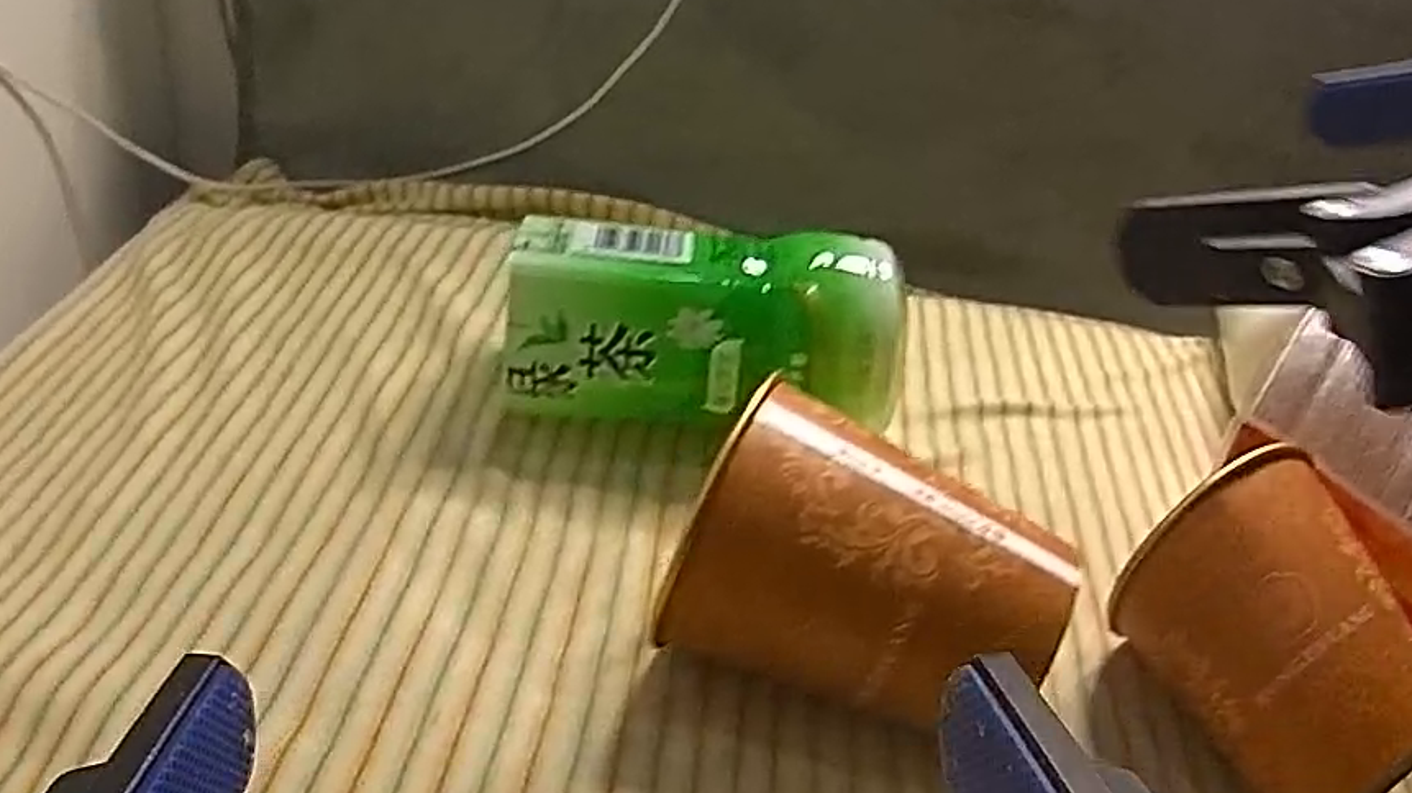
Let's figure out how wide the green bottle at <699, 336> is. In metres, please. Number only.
0.060

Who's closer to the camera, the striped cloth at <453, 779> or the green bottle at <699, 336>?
striped cloth

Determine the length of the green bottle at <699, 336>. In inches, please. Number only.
4.5

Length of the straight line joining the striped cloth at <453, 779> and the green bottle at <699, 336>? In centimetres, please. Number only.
14.1

